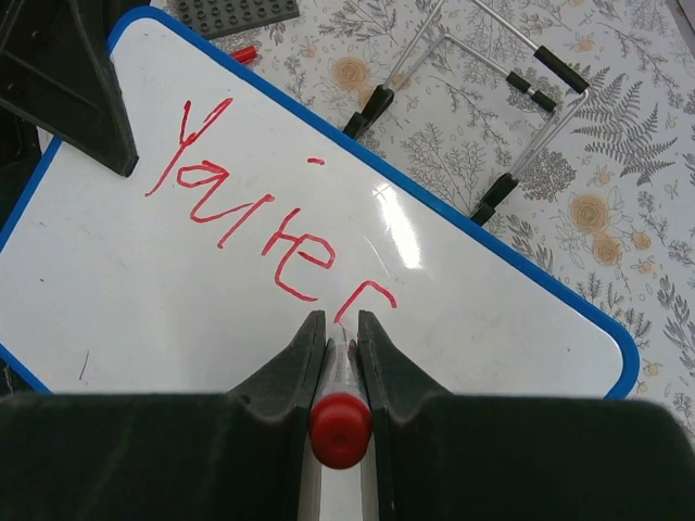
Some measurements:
pixel (512,220) depth estimate (inches) = 17
3D dist pixel (55,16) to pixel (512,220) (inches) = 15
3D distance between pixel (293,105) and pixel (52,274) (inches) = 6
distant one of pixel (293,105), pixel (52,274) = pixel (52,274)
3D dist pixel (317,150) to pixel (530,459) (inches) = 7
nearer the camera, pixel (55,16) or pixel (530,459) = pixel (530,459)
lens-to-pixel (317,341) distance (inches) = 5
